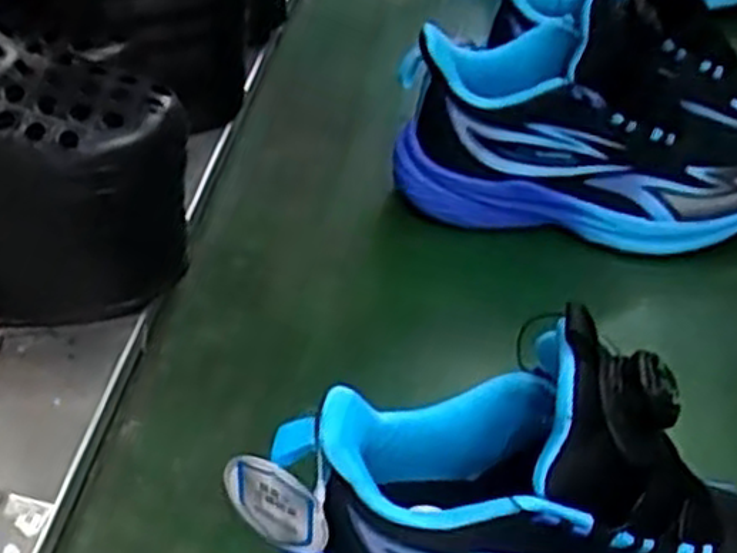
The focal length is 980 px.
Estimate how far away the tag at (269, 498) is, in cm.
38.7
